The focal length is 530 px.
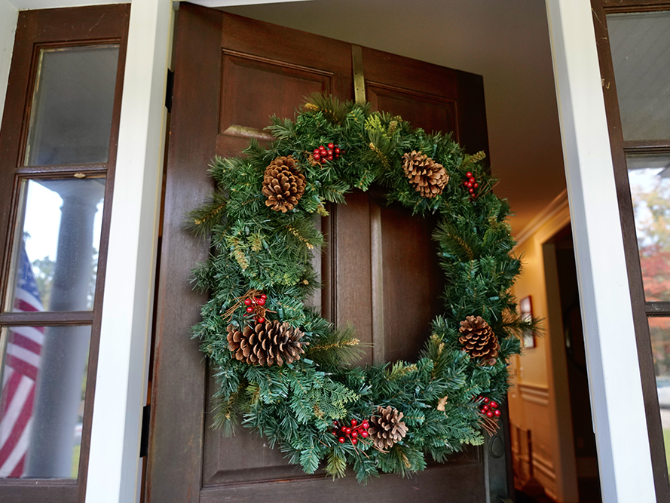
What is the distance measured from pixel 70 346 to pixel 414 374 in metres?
0.86

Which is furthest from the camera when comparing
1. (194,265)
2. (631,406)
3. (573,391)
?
(573,391)

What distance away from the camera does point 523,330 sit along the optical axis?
1.45 m

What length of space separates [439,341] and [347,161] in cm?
54

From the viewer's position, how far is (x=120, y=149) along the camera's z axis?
4.51 ft

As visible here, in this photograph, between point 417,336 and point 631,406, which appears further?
point 417,336

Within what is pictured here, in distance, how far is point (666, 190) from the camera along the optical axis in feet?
4.18

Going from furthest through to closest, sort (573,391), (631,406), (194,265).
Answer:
(573,391) → (194,265) → (631,406)

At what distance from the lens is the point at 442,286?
1.61 meters

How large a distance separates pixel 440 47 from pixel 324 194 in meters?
1.14

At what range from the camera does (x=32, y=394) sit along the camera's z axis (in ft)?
4.25

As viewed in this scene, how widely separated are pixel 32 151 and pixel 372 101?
1.00 metres

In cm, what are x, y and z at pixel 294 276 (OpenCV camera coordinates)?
(-10, 6, 131)

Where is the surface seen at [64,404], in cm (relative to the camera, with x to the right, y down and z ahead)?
(-65, 37, 128)

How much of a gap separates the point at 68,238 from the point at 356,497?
100cm

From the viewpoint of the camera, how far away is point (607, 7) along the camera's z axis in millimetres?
1387

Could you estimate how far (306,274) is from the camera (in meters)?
1.37

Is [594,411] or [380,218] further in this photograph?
[380,218]

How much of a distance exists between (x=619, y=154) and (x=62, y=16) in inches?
61.4

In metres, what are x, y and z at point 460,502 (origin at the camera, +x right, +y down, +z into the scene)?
(0.35, 0.69, 1.45)

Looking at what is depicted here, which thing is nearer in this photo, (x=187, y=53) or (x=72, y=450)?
(x=72, y=450)

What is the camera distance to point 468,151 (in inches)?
70.5

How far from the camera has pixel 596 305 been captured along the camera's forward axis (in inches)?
46.6
